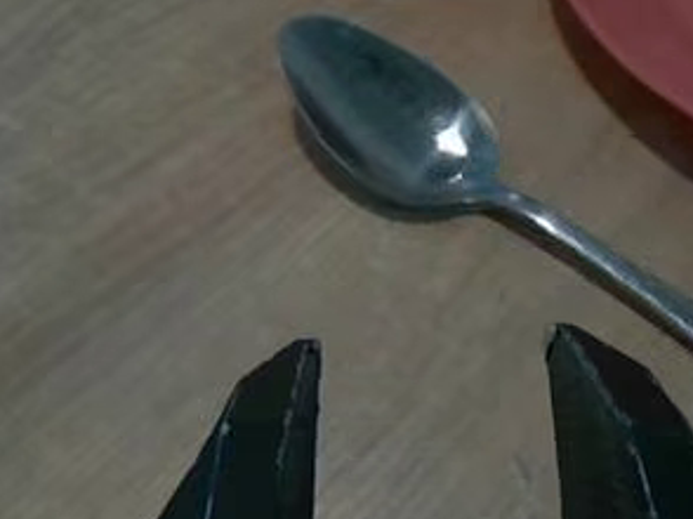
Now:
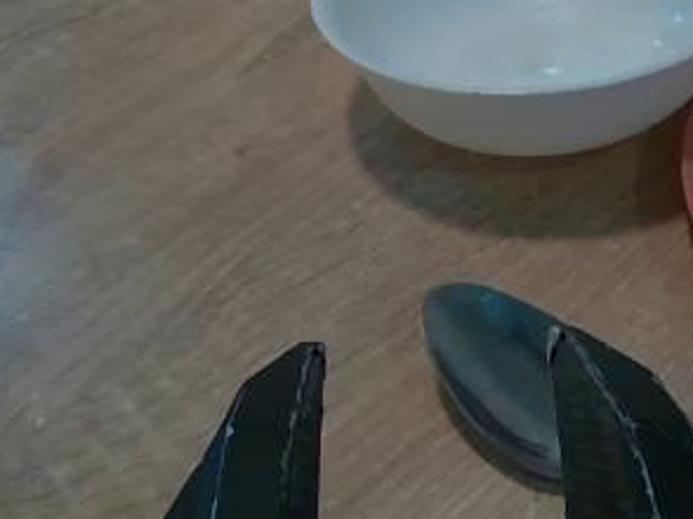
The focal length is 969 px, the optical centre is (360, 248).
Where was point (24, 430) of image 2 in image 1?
out of view
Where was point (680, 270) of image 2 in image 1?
[534, 19]
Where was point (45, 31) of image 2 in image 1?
out of view
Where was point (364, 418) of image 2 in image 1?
[217, 154]
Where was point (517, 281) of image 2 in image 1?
[374, 26]
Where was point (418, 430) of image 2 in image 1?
[273, 165]
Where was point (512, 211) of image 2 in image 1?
out of view
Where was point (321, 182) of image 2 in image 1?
out of view
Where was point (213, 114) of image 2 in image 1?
out of view
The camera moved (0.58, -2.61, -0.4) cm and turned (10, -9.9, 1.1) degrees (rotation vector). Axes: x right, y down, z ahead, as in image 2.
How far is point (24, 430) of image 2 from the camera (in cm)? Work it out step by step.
Same point in image 1: out of view, so can't triangulate
Depth ≈ 28.1 cm
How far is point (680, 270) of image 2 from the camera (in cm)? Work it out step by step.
Same point in image 1: (534, 19)
Lens distortion: small
With the camera's turn undone = (534, 19) rotated by (-10, 9.9, -1.1) degrees = (704, 181)
Shift in y = 181 - 270 = -89 px
Pixels from centre = 181 - 248 = -67 px
Depth = (focal length × move down - pixels from centre × move ahead) / shift = (969 × (-2.61) - (-67) × (-0.4)) / (-89) = (-2529.09 - 26.8) / (-89) = -2555.89 / (-89) = 28.7 cm
